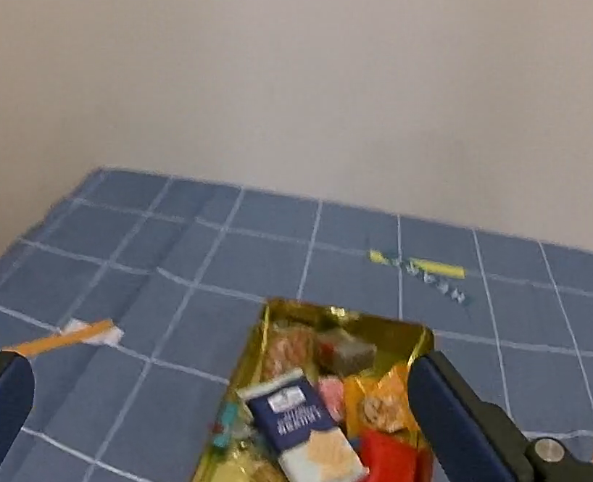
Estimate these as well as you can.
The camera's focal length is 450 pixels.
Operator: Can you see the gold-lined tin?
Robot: yes
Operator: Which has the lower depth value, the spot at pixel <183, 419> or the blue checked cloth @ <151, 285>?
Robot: spot at pixel <183, 419>
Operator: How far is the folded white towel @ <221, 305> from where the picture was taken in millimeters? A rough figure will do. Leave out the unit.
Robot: no folded white towel in view
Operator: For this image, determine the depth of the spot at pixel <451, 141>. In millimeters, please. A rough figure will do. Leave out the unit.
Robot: 621
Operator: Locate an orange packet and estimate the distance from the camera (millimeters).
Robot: <383, 398>, 376 mm
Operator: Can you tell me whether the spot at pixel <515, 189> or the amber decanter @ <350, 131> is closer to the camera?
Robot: not found
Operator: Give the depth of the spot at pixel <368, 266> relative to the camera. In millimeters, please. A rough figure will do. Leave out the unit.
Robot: 591
